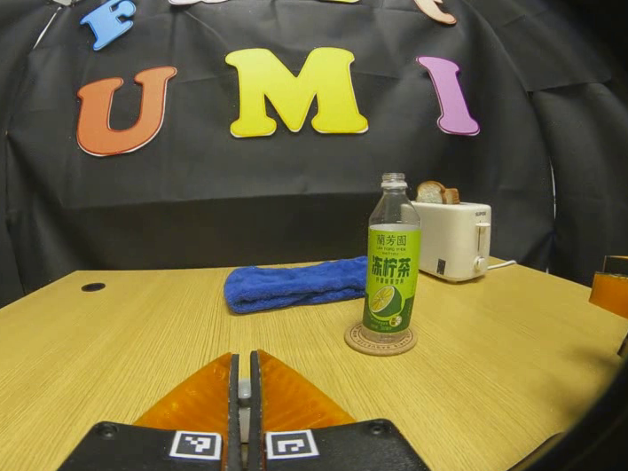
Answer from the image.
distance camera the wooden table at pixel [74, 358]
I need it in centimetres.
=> 20.0 cm
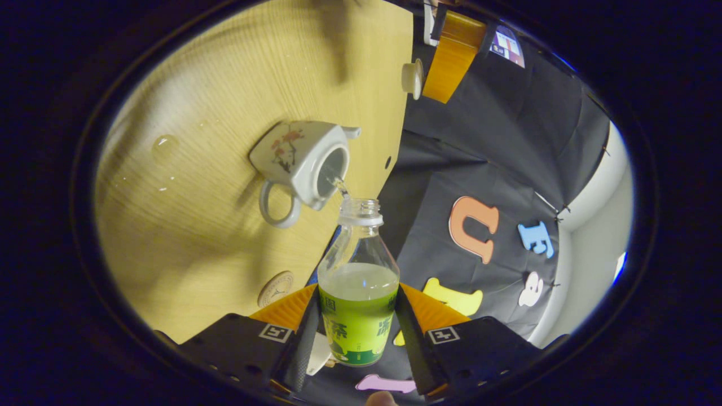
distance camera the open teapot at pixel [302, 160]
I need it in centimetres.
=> 9.7 cm
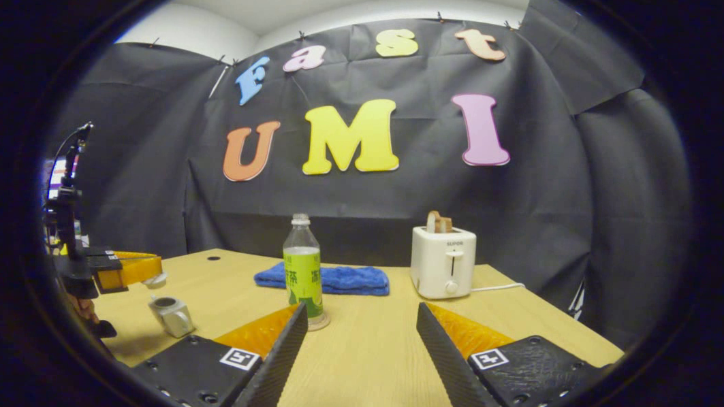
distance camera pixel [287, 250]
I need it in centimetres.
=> 30.8 cm
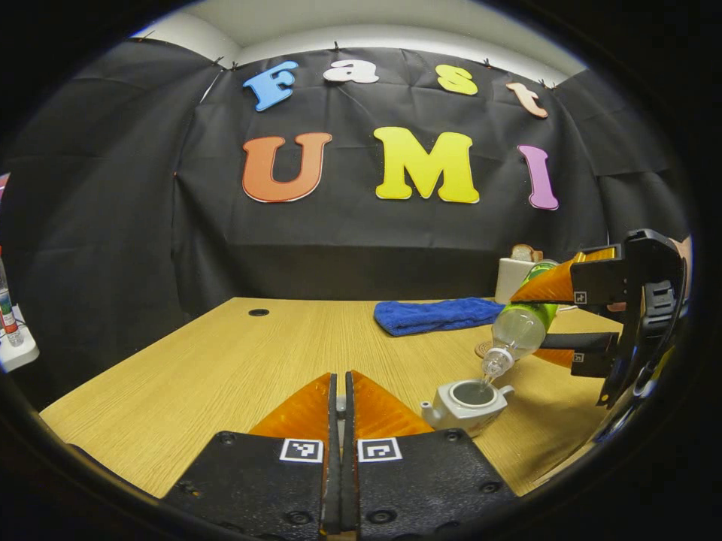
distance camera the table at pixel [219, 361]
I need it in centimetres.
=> 29.5 cm
